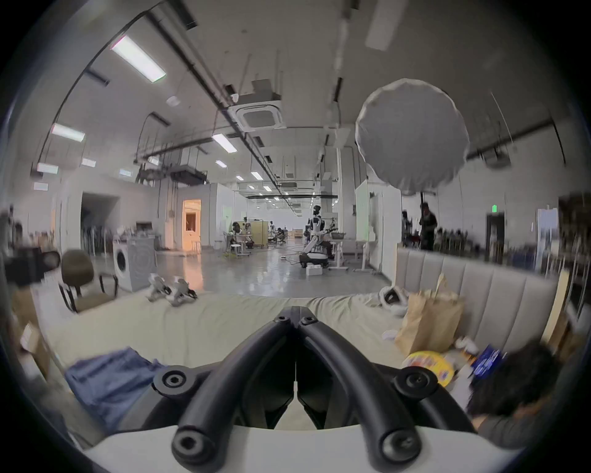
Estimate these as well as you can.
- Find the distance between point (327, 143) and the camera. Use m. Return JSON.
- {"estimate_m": 6.748}
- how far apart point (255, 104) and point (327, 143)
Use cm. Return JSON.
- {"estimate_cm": 491.1}
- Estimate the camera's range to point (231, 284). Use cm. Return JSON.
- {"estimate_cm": 296.0}
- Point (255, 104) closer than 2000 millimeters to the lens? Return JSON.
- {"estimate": false}
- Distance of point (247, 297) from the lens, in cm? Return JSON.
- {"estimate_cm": 114.7}
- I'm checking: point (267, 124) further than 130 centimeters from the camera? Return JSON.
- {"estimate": true}
